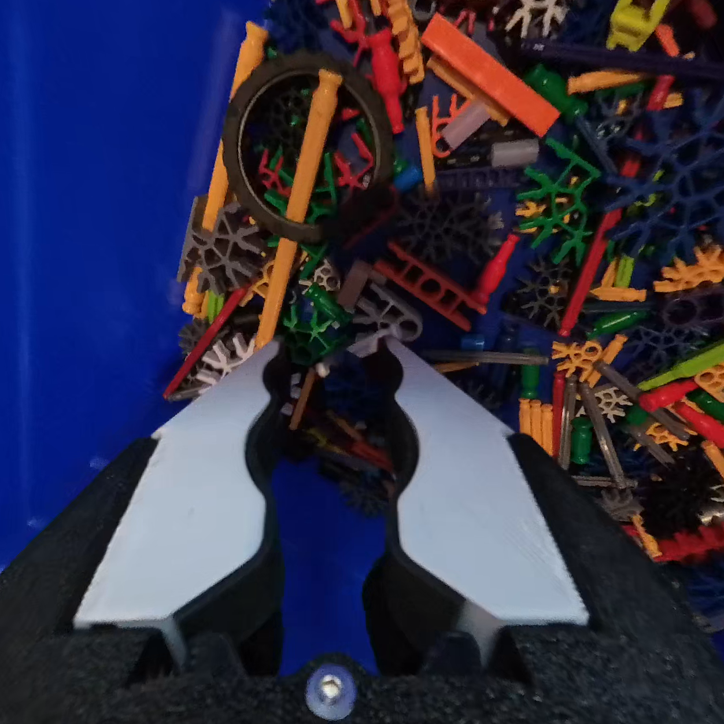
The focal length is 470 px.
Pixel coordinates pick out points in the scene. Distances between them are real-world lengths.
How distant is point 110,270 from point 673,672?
0.432ft

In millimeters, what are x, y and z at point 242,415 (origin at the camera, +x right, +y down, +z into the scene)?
(-26, 12, 99)

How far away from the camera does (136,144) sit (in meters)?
0.10

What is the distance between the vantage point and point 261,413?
0.10 metres

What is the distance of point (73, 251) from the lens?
10.0cm

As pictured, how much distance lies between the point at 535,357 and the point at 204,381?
0.12m

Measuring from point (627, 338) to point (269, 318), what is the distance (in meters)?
0.11

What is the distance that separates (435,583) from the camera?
6.5 cm

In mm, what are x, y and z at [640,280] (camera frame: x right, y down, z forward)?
(81, -23, 143)

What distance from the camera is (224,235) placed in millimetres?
140

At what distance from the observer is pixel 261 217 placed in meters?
0.13

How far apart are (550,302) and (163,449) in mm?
114

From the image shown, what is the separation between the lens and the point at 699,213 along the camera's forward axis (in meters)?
0.12

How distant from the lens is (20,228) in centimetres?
8.5

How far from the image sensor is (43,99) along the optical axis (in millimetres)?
78

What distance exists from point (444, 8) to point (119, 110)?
0.08m

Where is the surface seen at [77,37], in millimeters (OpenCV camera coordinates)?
(-47, -53, 79)
